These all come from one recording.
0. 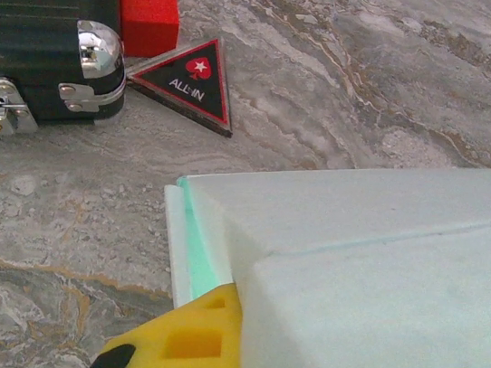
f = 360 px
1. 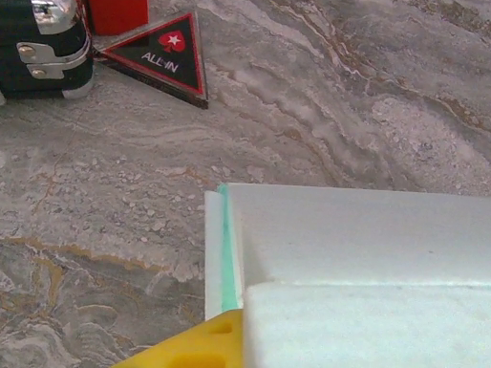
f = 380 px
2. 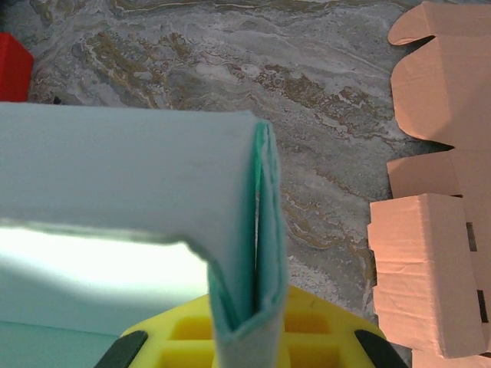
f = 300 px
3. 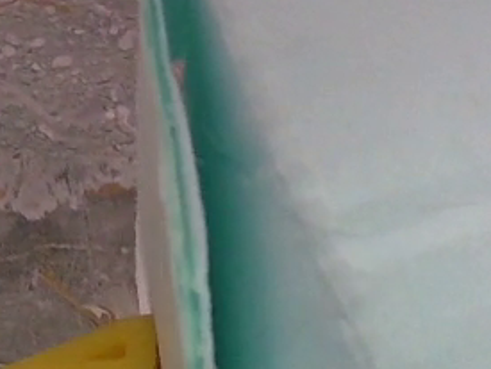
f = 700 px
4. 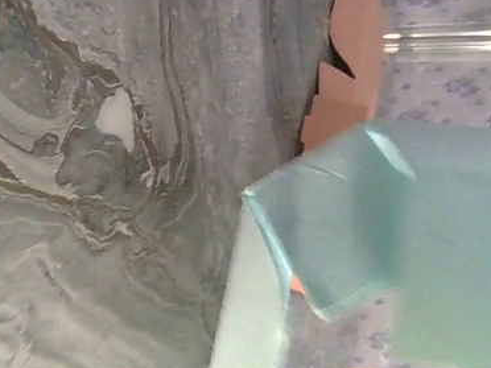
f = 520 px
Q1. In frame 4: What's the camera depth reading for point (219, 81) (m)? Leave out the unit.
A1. 0.238

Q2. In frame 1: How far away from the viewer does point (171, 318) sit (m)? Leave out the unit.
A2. 0.162

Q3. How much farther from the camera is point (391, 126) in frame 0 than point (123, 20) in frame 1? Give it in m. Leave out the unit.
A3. 0.032

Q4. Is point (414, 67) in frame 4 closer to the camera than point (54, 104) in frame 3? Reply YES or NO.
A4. NO

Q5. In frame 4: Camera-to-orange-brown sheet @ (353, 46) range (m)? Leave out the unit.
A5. 0.425

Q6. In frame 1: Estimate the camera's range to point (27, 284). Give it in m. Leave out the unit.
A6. 0.156

